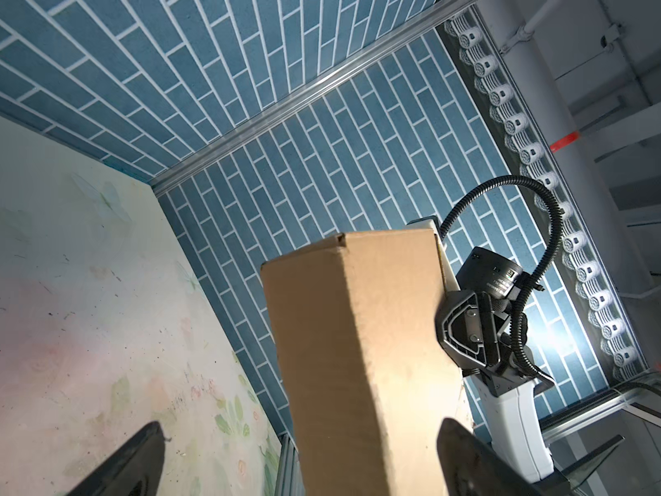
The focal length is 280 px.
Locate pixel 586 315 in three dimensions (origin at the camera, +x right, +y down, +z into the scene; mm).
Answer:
(647, 164, 781)

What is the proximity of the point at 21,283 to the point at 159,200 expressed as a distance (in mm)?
528

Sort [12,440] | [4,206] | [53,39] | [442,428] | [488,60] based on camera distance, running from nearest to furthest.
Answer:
[442,428]
[12,440]
[4,206]
[53,39]
[488,60]

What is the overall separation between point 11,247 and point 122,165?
1.305 ft

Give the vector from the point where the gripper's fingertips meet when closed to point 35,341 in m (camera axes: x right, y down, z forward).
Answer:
(-0.280, 0.027, 0.148)

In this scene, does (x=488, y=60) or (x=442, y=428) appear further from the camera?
(x=488, y=60)

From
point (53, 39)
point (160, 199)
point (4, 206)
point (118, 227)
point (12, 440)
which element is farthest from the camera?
point (160, 199)

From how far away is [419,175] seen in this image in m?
0.769

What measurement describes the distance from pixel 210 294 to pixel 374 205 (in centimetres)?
49.8

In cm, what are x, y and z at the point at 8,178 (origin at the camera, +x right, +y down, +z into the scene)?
(-38.5, -7.9, 29.8)

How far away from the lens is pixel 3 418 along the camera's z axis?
0.185 m

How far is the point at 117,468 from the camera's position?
0.204ft

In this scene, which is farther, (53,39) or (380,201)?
(380,201)

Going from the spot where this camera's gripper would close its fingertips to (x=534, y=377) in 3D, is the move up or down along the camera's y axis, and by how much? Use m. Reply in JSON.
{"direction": "down", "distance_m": 0.099}

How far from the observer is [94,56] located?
376 mm

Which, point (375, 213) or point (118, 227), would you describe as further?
point (375, 213)

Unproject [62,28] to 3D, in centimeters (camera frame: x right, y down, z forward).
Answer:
(-33.0, -25.3, 32.9)

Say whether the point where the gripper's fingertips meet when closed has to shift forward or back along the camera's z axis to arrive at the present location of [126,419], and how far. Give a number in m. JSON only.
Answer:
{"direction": "forward", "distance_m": 0.200}

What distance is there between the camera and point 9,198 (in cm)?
28.7

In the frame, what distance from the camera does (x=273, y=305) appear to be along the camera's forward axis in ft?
0.397

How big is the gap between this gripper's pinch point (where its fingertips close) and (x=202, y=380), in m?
0.484

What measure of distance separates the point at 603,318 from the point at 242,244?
952 mm

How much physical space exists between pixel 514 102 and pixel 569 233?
0.339 meters

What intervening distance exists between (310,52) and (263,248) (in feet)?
1.426

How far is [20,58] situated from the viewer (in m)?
0.325

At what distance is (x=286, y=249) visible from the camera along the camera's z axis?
29.47 inches

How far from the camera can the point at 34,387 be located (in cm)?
21.6
